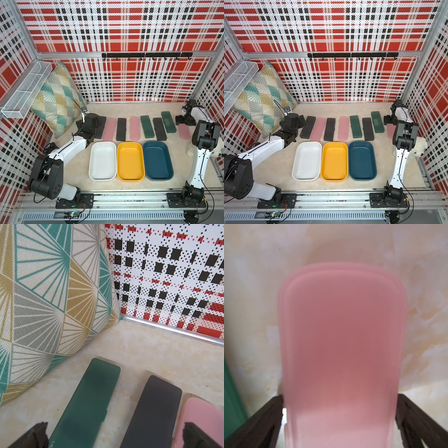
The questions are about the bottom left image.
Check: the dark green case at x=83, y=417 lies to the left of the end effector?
Yes

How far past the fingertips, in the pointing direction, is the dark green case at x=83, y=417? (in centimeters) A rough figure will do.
About 11 cm

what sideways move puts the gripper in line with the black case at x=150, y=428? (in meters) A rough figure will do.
Right 0.06 m

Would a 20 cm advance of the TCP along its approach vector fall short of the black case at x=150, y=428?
No

